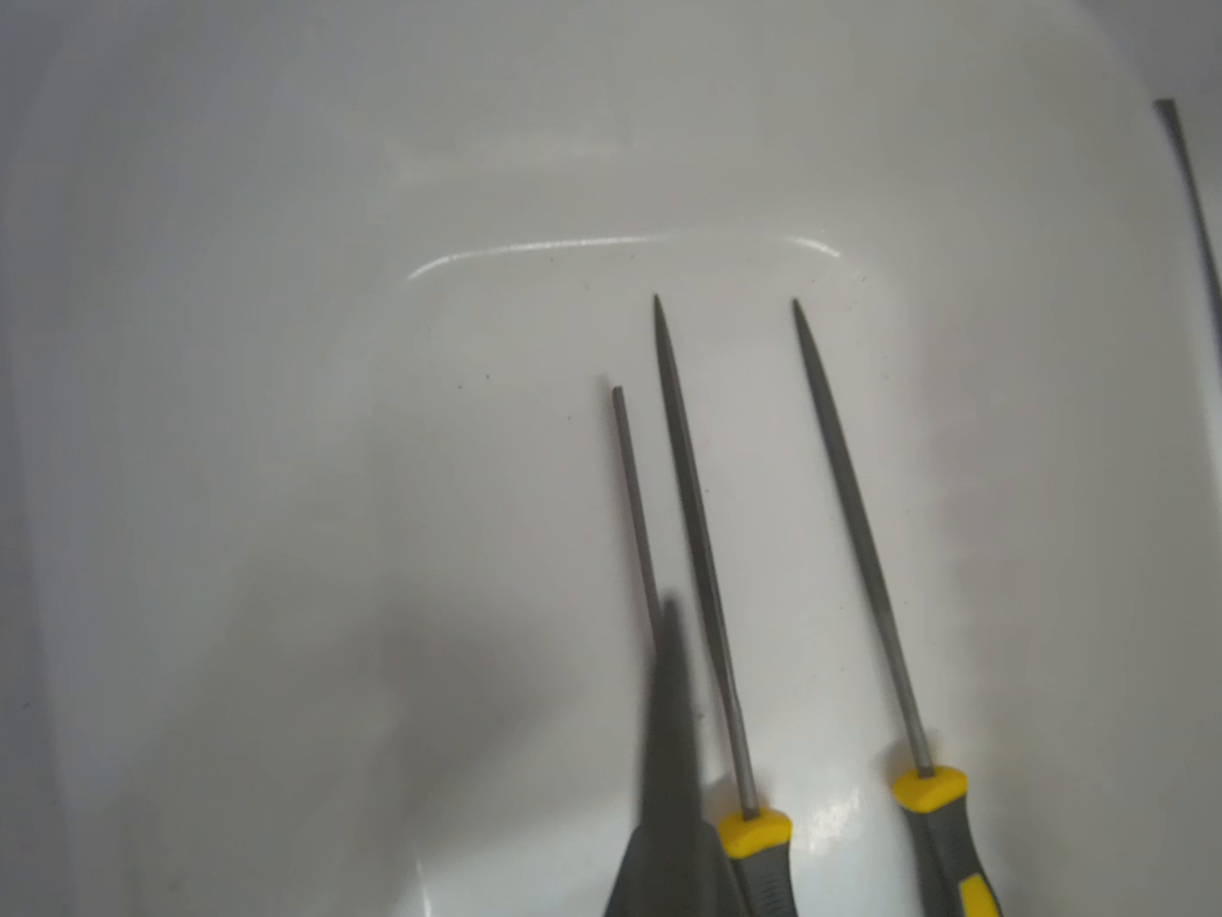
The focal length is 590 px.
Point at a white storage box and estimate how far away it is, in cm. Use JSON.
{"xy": [377, 168], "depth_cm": 12.6}
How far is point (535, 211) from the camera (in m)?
0.138
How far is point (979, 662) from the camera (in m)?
0.156
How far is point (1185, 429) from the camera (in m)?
0.107
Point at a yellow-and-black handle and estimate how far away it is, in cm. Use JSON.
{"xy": [961, 907], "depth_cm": 14.8}
